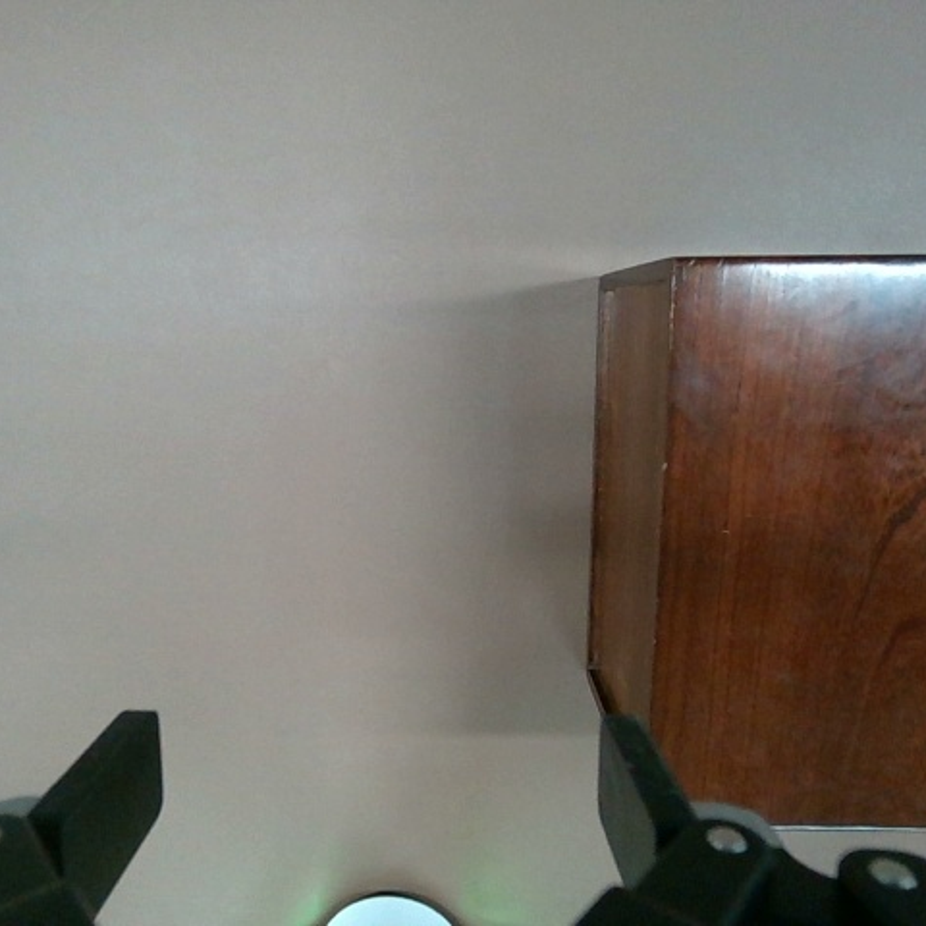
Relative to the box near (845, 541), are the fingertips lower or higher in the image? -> lower
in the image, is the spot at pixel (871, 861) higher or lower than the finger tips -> lower
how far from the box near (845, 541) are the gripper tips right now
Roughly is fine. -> approximately 36 centimeters
